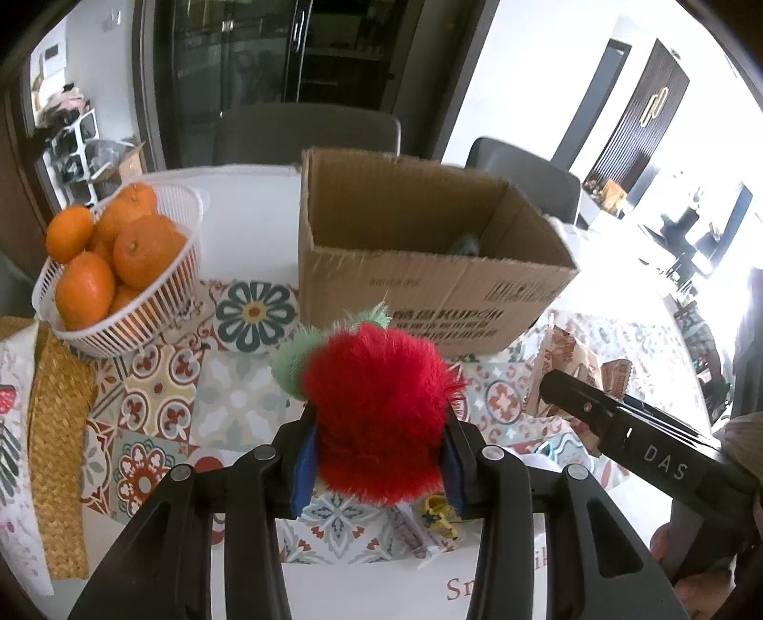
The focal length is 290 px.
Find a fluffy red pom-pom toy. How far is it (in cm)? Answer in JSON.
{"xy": [380, 388], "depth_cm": 9.2}
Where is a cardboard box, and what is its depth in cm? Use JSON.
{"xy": [380, 220], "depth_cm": 31.5}
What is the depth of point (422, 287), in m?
0.20
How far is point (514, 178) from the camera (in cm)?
58.1
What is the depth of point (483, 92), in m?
0.95
